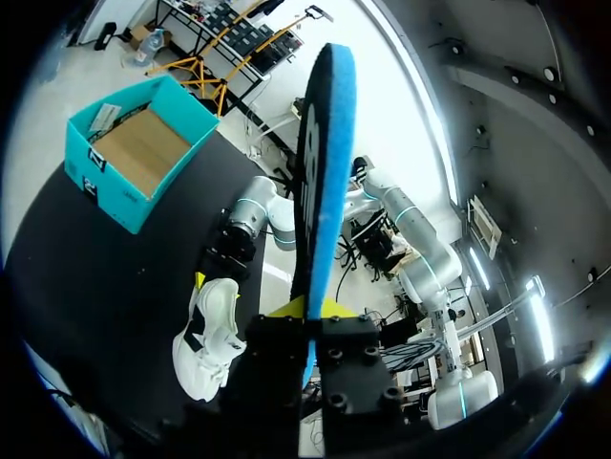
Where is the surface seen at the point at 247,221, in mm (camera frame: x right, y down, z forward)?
(-165, -10, 516)

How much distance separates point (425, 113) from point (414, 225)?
339.0 cm

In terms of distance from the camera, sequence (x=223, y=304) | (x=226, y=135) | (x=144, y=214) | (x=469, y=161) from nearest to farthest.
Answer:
(x=144, y=214), (x=223, y=304), (x=226, y=135), (x=469, y=161)

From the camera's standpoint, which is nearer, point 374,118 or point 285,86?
point 285,86

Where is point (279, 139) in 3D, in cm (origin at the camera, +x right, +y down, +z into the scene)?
(-51.8, -144.8, 316.1)

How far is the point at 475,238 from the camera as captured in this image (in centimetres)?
382.2

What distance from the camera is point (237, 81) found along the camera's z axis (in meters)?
2.437

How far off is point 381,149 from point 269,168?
2020 mm

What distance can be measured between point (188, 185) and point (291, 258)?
1.727 metres

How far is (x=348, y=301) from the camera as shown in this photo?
288.9 cm

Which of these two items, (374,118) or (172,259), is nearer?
(172,259)

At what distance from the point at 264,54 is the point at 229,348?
9.374ft

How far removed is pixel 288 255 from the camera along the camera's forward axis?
2.164m

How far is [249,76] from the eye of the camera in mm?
2385

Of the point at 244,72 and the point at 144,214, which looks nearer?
the point at 144,214

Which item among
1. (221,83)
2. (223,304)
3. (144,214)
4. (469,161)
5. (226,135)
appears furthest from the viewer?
(469,161)

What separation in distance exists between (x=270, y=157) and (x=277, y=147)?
442 mm

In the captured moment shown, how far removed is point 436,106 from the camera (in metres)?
2.236

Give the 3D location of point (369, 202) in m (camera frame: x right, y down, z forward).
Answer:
(0.230, -0.087, 0.745)

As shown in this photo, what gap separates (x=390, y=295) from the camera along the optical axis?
487.0 centimetres

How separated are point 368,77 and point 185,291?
335.4 cm

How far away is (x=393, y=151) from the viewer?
3.308 metres

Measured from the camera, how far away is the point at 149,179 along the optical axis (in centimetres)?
40.6
